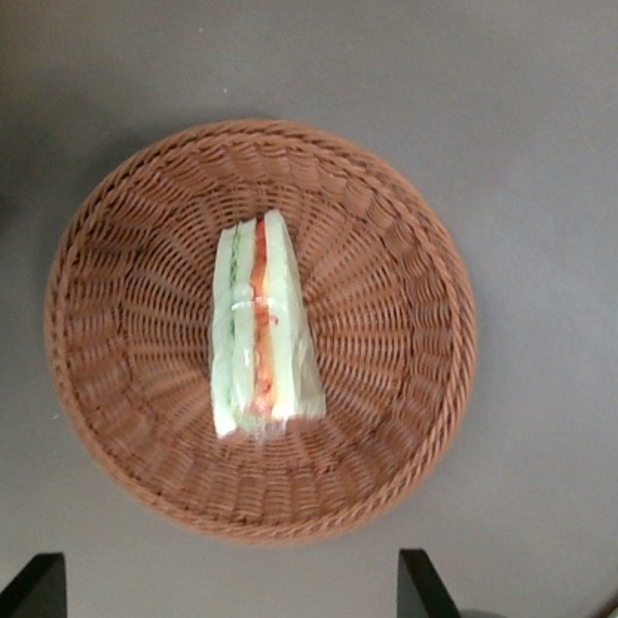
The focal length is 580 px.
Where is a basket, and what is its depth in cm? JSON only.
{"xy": [132, 459], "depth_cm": 42.3}
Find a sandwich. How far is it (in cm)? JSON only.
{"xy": [263, 329], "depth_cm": 35.6}
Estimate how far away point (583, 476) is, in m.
0.446
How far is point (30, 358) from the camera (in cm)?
45.9
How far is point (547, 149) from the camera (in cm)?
39.7
